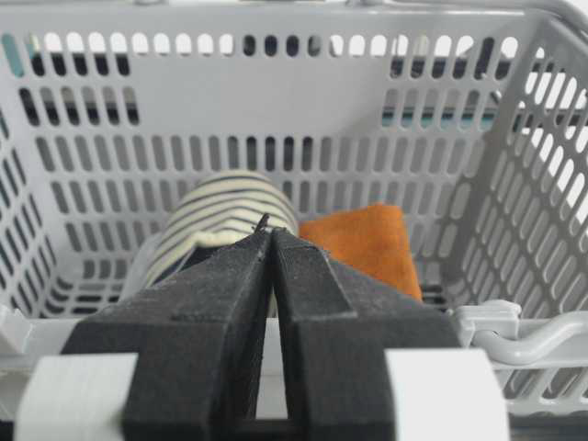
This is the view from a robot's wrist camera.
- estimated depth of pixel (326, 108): 391mm
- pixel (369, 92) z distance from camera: 384mm
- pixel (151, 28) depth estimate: 345mm
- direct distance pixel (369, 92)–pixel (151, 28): 144mm
